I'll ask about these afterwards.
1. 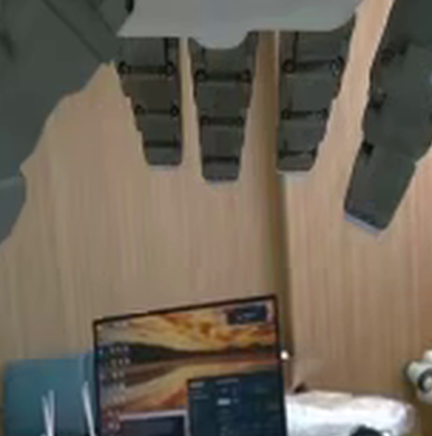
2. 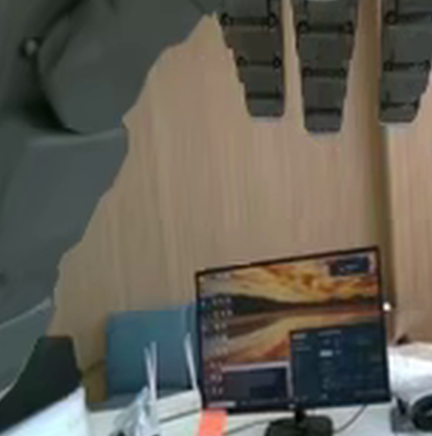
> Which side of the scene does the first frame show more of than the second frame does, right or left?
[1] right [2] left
1
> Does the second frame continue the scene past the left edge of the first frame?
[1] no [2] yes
2
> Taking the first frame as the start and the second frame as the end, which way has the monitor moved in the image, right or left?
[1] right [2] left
1
